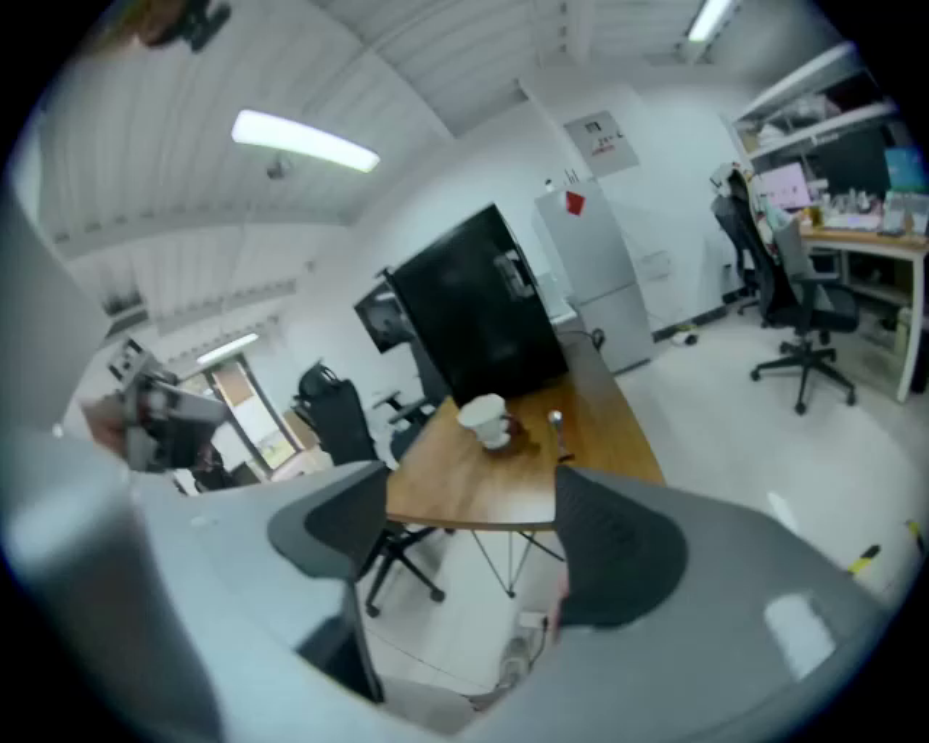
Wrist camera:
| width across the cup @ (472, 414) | 8.7 cm |
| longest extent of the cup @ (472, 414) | 13.1 cm |
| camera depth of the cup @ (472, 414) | 50.5 cm |
